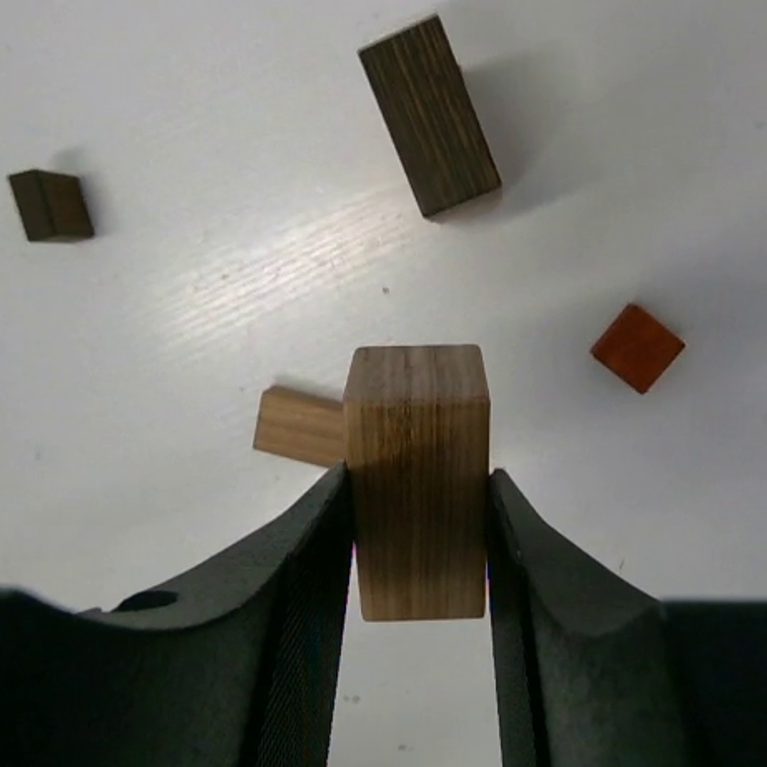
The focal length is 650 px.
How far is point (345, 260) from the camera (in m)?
0.31
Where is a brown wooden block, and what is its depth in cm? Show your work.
Location: (413, 72)
Endpoints: (398, 34), (463, 201)
Size in the image = √((463 - 398)² + (201 - 34)²) = 179 px
Actual size ≈ 5.9 cm
Distance from the camera = focal length × actual size / size in the image = 650 × 5.9 / 179 = 21.4 cm
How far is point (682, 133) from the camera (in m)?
0.28
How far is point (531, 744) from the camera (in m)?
0.07
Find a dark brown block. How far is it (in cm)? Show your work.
Location: (52, 205)
Endpoints: (41, 171), (62, 242)
Size in the image = √((62 - 41)² + (242 - 171)²) = 74 px
Actual size ≈ 3.1 cm
Distance from the camera = focal length × actual size / size in the image = 650 × 3.1 / 74 = 27.2 cm
